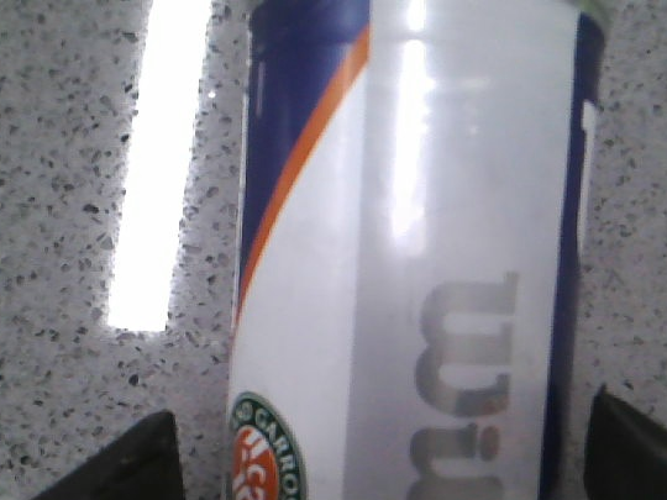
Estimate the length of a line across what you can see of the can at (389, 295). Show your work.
Real size ≈ 5.3 cm
Edges: (239, 286), (574, 307)
Apparent size = √((574 − 239)² + (307 − 286)²) = 336 px
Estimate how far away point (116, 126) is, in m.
0.159
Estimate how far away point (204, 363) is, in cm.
16.5
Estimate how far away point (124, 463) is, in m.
0.093
